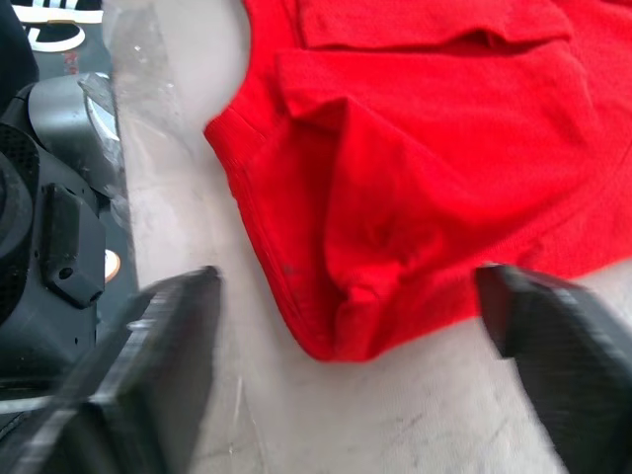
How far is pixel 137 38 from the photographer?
16.8 centimetres

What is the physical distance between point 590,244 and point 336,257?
3.40 inches

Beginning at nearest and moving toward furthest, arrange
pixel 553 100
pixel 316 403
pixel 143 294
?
1. pixel 143 294
2. pixel 316 403
3. pixel 553 100

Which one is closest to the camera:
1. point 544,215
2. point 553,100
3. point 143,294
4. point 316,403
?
point 143,294

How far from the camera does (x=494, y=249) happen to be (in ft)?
0.389

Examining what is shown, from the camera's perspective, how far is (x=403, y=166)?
0.117 meters

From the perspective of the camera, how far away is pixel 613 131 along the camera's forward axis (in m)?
0.152

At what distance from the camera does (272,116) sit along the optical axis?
144 millimetres

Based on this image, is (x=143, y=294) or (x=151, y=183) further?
(x=151, y=183)

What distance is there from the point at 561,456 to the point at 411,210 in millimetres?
67

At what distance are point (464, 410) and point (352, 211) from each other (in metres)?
0.064

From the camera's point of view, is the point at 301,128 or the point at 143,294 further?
the point at 301,128

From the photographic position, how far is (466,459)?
0.326 feet

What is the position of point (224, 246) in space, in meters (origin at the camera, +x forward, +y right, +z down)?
(0.123, -0.029, 0.003)

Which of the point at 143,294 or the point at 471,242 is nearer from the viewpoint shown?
the point at 143,294

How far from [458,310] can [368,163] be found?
0.167 feet

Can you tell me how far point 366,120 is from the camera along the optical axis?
0.125 meters

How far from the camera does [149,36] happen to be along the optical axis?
16.7cm

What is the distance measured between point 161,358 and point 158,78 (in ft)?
0.446

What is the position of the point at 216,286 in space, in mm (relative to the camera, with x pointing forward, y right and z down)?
(90, -23, 12)

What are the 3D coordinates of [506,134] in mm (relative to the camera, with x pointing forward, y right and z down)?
(145, 73, -39)

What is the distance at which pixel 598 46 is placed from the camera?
0.595 feet

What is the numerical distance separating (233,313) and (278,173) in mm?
50
